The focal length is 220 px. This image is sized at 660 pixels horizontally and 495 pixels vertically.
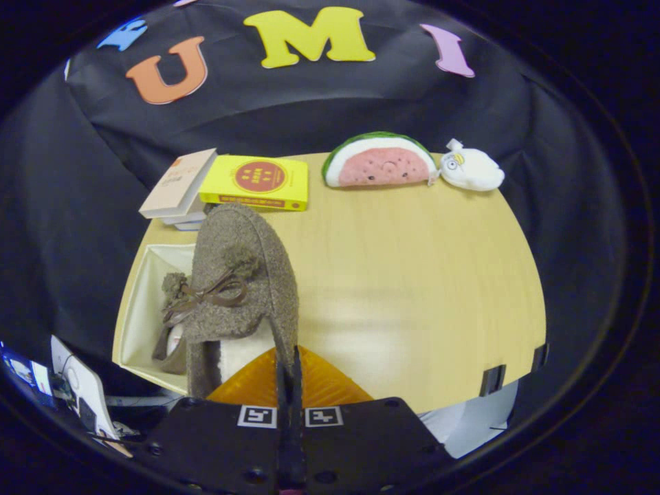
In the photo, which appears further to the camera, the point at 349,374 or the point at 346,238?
the point at 346,238

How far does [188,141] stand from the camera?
653 millimetres

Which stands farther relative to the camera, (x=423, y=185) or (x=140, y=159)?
(x=140, y=159)

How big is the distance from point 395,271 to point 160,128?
3.301ft

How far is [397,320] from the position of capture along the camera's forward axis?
0.366m

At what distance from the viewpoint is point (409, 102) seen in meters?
0.584

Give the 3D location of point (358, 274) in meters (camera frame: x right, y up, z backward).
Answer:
(0.056, -0.060, -0.425)

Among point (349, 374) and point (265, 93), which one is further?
point (265, 93)

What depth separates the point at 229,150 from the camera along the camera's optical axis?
72.8cm

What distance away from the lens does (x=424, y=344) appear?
0.334 m

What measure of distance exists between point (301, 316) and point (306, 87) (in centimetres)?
76.7

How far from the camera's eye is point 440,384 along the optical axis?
28.3 centimetres

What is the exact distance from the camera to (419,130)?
2.261ft

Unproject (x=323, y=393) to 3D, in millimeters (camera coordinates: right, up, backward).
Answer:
(0, -79, -83)

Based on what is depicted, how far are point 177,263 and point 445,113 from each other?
102.6cm

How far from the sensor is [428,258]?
17.26 inches

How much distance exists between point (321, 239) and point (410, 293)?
224 millimetres
